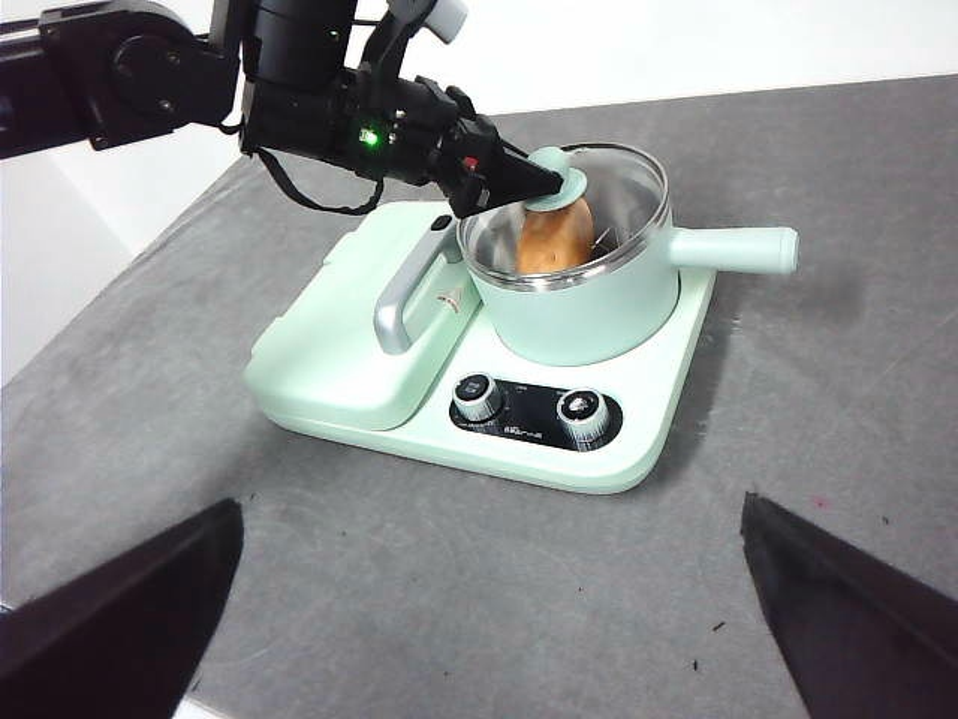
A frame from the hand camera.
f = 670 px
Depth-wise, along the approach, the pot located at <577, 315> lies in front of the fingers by 14 in.
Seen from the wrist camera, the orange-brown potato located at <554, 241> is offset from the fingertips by 2 in to the right.
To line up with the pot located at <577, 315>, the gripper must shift right.
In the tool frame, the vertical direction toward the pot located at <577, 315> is down.
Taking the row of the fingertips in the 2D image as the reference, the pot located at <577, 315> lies above it.
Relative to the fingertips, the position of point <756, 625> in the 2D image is lower.
